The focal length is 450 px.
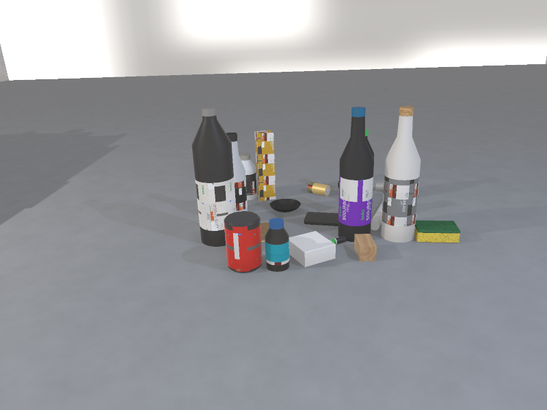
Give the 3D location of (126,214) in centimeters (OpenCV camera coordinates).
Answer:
(-40.7, 2.6, 125.1)

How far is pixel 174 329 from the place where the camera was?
0.755 meters

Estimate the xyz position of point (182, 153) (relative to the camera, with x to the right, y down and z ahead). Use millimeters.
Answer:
(-378, -214, 1866)

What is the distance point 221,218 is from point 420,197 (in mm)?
608

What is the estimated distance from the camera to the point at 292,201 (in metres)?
1.265

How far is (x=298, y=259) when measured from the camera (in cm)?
95.8

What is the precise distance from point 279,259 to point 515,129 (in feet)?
5.470

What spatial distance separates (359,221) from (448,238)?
20.3 cm

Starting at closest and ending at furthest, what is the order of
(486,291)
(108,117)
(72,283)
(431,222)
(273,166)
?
1. (486,291)
2. (72,283)
3. (431,222)
4. (273,166)
5. (108,117)

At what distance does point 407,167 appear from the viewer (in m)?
0.966

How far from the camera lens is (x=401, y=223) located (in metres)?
1.013

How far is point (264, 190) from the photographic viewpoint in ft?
4.277

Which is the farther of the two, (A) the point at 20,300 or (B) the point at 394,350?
(A) the point at 20,300

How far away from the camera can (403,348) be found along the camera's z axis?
69.2 centimetres

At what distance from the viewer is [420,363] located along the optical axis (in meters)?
0.661

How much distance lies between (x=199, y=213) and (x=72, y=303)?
0.327 metres

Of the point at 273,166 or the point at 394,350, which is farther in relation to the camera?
the point at 273,166
